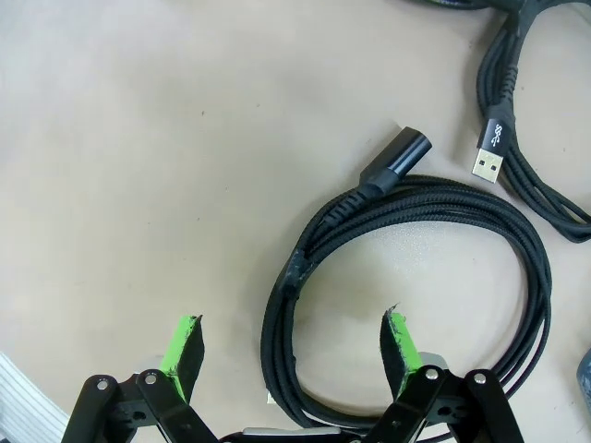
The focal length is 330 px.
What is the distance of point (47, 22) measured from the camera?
0.128m

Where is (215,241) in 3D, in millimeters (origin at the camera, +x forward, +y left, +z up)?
(159, 39, -6)

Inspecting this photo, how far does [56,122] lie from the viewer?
0.470 ft

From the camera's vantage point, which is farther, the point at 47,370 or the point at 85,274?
the point at 47,370

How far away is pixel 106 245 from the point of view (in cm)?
16.0

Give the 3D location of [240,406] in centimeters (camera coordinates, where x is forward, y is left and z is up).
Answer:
(18.4, 3.4, -10.9)

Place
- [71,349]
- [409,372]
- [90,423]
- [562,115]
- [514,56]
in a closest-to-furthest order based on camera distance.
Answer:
[90,423]
[409,372]
[514,56]
[562,115]
[71,349]

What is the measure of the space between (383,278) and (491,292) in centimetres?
6.8

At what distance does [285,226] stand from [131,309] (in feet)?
0.327

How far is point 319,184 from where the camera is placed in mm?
152

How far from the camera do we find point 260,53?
13.7 cm

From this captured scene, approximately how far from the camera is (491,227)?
147 mm

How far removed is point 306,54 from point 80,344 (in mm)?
214

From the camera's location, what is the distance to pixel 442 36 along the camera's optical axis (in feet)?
0.436

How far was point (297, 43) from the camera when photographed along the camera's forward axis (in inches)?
5.35

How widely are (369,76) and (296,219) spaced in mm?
75

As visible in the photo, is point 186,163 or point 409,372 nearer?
point 409,372

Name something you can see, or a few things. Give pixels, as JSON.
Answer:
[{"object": "braided USB cable", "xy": [444, 193]}]
